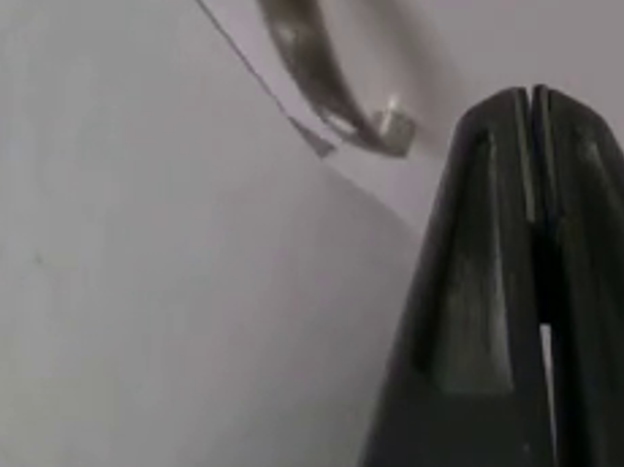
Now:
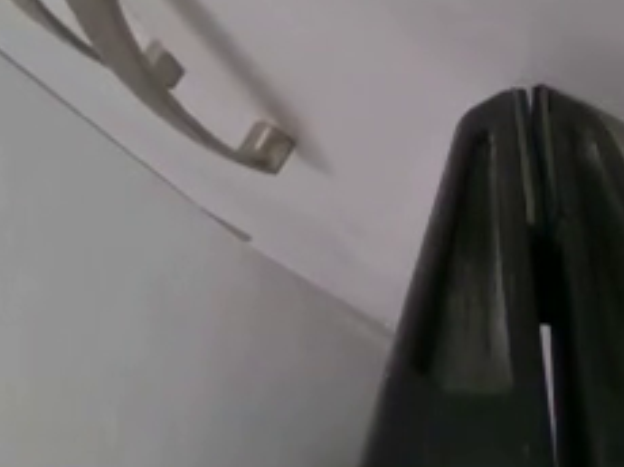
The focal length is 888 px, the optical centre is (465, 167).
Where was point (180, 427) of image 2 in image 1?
[245, 331]
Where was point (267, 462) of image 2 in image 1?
[328, 371]
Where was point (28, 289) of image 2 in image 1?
[107, 189]
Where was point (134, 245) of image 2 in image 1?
[211, 155]
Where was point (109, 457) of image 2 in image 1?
[176, 354]
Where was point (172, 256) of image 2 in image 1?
[247, 168]
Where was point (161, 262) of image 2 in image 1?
[237, 173]
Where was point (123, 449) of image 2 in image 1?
[189, 348]
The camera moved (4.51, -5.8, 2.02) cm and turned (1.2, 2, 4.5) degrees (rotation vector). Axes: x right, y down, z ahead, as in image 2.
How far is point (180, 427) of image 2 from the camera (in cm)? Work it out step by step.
Match in image 1: (245, 331)
Lens distortion: small
Without the rotation = (245, 331) rotated by (-1.2, -2, -4.5) degrees = (225, 370)
Disparity in y = 370 - 427 = -57 px
Pixels from centre = 370 - 167 = 203 px
Depth = (focal length · move down - pixels from centre · move ahead) / disparity = (888 · (-5.8) - 203 · 2.02) / (-57) = (-5150.4 - 410.06) / (-57) = -5560.46 / (-57) = 97.6 cm
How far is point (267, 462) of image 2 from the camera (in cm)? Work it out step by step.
Match in image 1: (328, 371)
Lens distortion: small
Without the rotation = (328, 371) rotated by (-1.2, -2, -4.5) degrees = (313, 403)
Disparity in y = 403 - 462 = -59 px
Pixels from centre = 403 - 167 = 236 px
Depth = (focal length · move down - pixels from centre · move ahead) / disparity = (888 · (-5.8) - 236 · 2.02) / (-59) = (-5150.4 - 476.72) / (-59) = -5627.12 / (-59) = 95.4 cm
